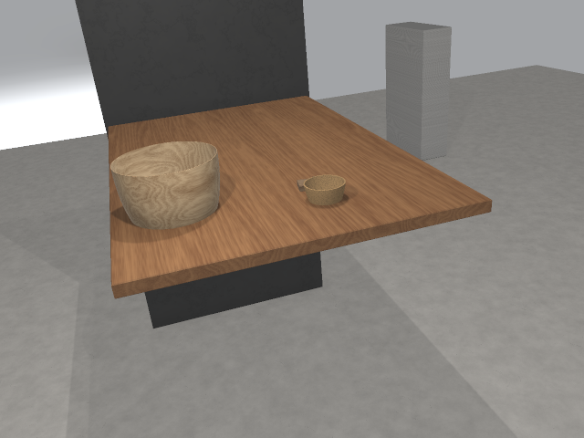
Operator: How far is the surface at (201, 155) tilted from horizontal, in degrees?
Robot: 87 degrees
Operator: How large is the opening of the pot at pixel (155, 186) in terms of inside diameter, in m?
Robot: 0.222 m
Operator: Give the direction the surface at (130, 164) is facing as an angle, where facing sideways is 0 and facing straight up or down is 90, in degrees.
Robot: 2 degrees
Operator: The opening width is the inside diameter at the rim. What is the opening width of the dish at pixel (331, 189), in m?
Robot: 0.086 m
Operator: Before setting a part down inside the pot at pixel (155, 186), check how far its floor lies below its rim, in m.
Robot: 0.120 m
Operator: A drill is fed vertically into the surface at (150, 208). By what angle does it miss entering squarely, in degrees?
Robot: 82 degrees
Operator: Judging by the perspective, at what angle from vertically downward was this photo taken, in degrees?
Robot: 65 degrees
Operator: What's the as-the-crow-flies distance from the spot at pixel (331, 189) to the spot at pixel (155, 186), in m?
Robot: 0.359 m
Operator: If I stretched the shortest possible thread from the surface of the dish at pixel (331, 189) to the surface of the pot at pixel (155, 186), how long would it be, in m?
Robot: 0.182 m
